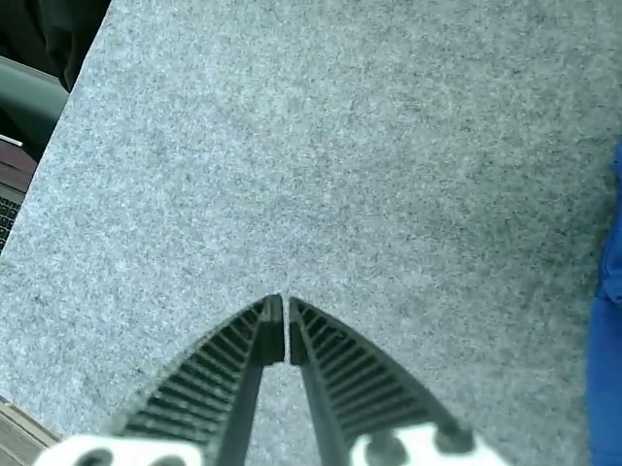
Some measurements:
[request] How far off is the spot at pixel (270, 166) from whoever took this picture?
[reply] 31.1cm.
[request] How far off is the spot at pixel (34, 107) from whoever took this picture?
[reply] 64.1cm.
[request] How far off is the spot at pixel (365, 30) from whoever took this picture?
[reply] 30.2cm.
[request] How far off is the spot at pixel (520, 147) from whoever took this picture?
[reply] 26.9cm.
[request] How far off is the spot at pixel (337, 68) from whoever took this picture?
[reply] 30.5cm.
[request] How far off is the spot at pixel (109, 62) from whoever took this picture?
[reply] 35.5cm.
